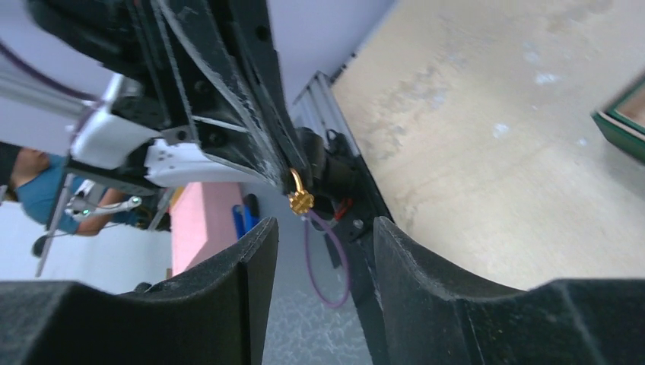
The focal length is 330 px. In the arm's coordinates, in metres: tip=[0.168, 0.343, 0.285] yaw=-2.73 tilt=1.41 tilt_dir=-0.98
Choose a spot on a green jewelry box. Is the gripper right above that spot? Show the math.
Green jewelry box: pixel (619, 119)
Going straight down, the gripper lands at: (325, 221)
Error right in the image ≈ 0.101 m
Error up in the image ≈ 0.104 m
Image right, in the arm's axes = (cos(yaw), sin(yaw)) = (cos(-2.73), sin(-2.73)) = (-0.916, -0.400)
Image up, in the arm's axes = (-sin(yaw), cos(yaw)) = (0.400, -0.916)
Move = error right · image right + error up · image up = 0.101 · (-0.916, -0.400) + 0.104 · (0.400, -0.916) = (-0.051, -0.136) m
Goal = tip + move = (0.168, 0.343) + (-0.051, -0.136) = (0.117, 0.207) m
Distance to move = √((-0.051)² + (-0.136)²) = 0.145 m
Lined up (within 0.02 m)? 0.145 ≥ 0.02, so no
